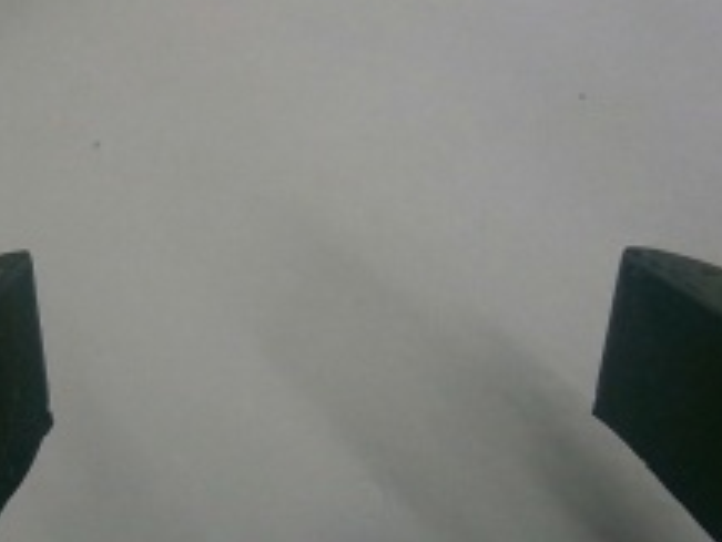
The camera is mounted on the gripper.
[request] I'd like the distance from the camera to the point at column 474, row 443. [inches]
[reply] The depth is 5.1 in.
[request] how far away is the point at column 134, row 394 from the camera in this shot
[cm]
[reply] Maybe 14.6 cm.
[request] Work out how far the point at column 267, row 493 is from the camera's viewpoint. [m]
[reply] I'd say 0.132 m.
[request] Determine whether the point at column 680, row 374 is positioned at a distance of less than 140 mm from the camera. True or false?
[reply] True.
